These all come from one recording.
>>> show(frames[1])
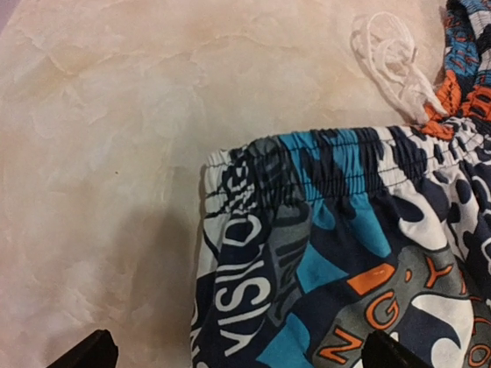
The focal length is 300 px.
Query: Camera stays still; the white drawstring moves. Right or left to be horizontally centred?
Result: Left.
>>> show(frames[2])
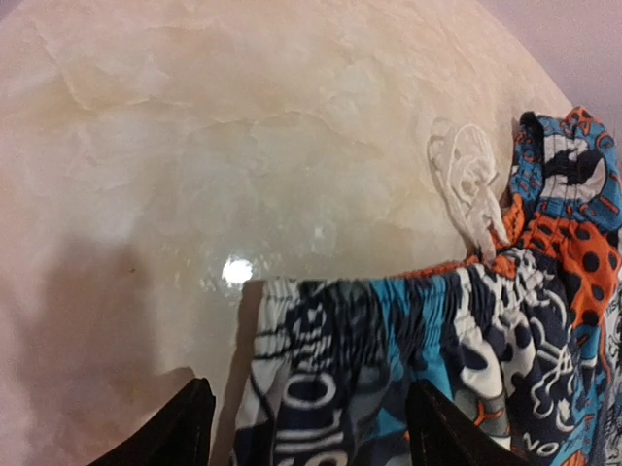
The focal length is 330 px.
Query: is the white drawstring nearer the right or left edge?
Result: Right.
